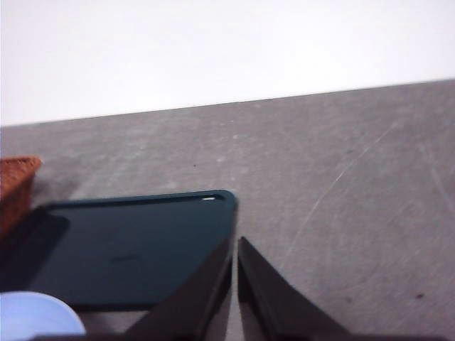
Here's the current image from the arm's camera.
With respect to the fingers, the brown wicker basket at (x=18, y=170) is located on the left.
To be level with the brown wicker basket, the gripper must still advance 11.8 inches.
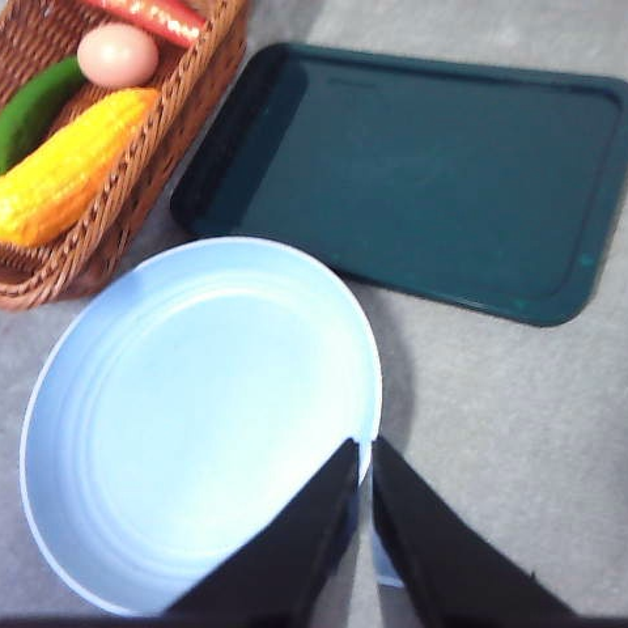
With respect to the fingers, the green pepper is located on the left.
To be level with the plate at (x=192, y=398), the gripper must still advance 7.6 inches.
